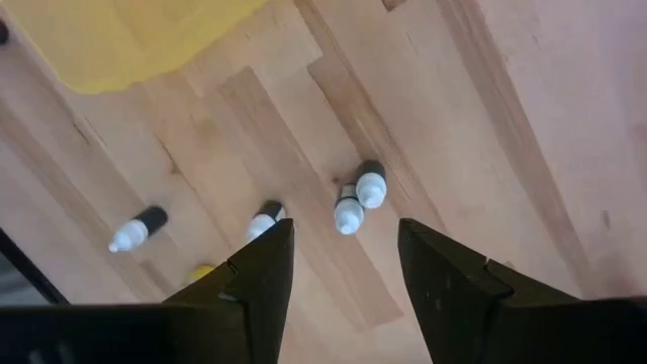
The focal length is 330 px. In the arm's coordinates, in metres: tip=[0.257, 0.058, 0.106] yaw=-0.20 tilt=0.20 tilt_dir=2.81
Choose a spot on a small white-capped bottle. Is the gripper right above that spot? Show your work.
Small white-capped bottle: at (371, 181)
Spot straight below the gripper: (372, 153)
Offset right in the picture ≈ 0.002 m
Offset up in the picture ≈ -0.009 m
Picture right, in the arm's axes = (cos(yaw), sin(yaw)) = (cos(-0.20), sin(-0.20)) = (0.980, -0.199)
Picture up, in the arm's axes = (-sin(yaw), cos(yaw)) = (0.199, 0.980)
Move = offset right · picture right + offset up · picture up = 0.002 · (0.980, -0.199) + (-0.009) · (0.199, 0.980) = (0.000, -0.009) m
Target = tip + move = (0.257, 0.058) + (0.000, -0.009) = (0.257, 0.049) m
Distance to move = √(0.000² + (-0.009)²) = 0.009 m
Lined up (within 0.02 m)? 0.009 < 0.02, so yes
